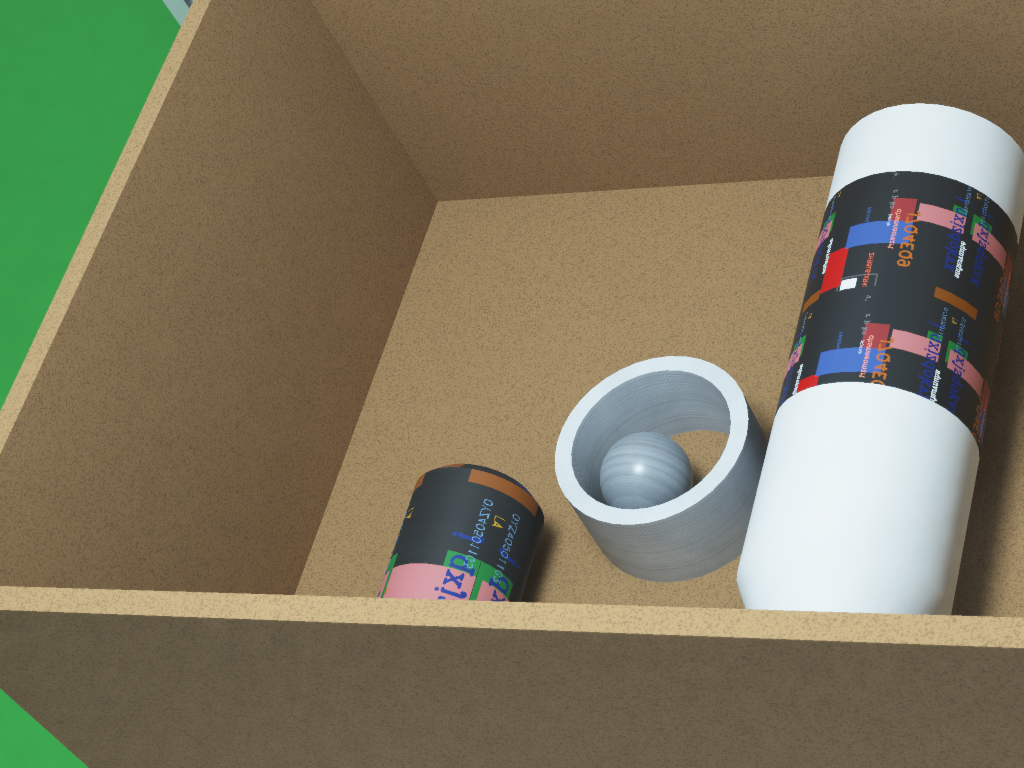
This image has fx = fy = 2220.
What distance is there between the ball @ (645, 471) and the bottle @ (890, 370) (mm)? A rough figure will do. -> About 133 millimetres.
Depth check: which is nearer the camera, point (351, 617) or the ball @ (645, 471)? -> Point (351, 617).
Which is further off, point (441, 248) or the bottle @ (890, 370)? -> Point (441, 248).
